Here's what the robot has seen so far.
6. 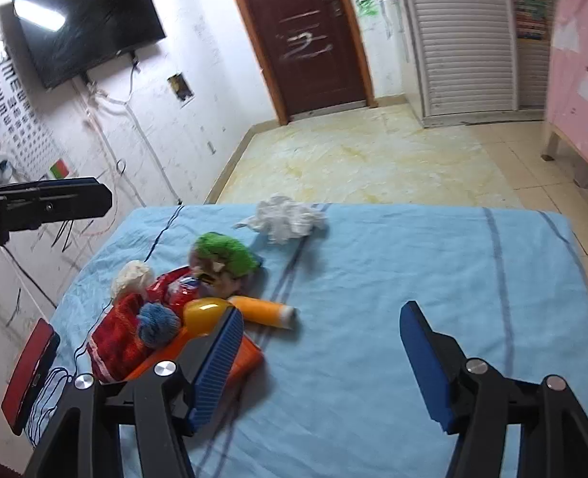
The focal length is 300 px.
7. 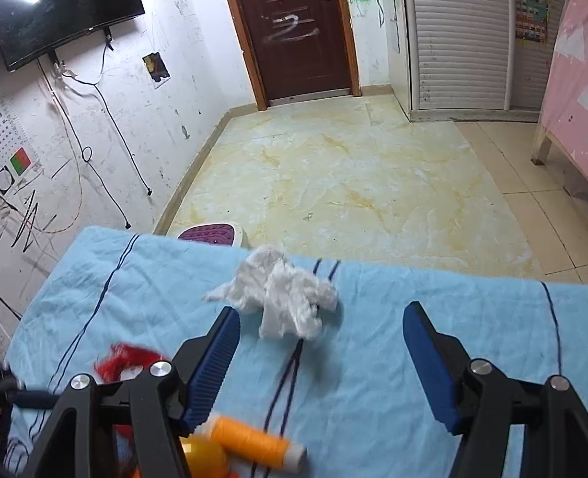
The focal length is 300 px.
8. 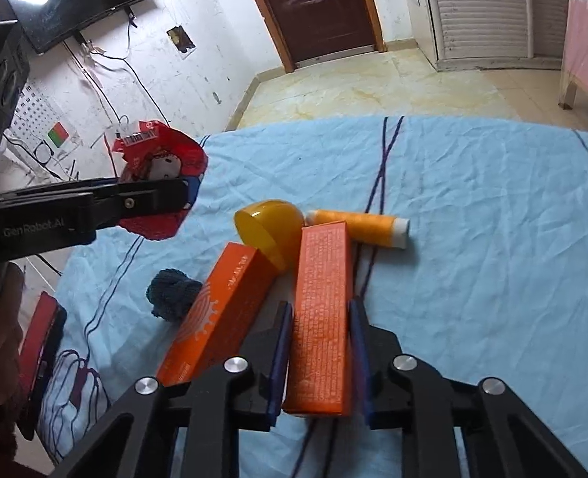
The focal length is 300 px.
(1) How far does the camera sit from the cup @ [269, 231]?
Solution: 0.152 m
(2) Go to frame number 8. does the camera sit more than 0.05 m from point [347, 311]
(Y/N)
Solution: Y
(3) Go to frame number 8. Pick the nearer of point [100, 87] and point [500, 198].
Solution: Point [500, 198]
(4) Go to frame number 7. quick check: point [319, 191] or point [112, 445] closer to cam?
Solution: Point [112, 445]
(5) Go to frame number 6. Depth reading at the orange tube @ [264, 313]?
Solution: 0.206 m
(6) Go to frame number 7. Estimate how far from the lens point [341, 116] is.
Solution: 2.033 m
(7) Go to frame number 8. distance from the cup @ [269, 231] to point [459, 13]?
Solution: 2.040 m
